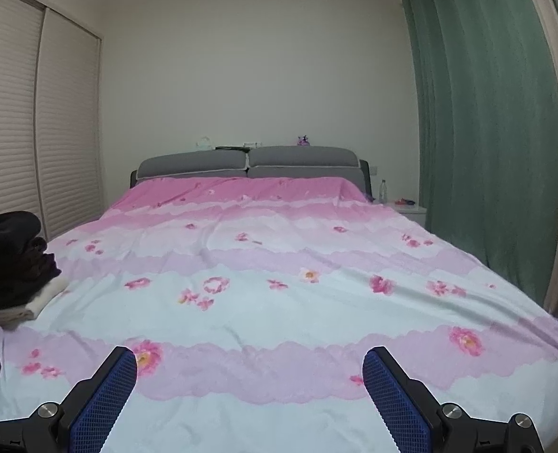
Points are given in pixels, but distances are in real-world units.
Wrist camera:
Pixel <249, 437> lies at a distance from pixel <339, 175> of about 2.08m.
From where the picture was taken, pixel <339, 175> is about 2.21m away.
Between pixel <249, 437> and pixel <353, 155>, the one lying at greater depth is pixel <353, 155>.
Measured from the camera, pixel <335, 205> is 1.45m away.
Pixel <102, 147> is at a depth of 2.34m.
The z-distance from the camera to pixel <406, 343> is 0.45m.
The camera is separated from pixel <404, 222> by 1.11m.
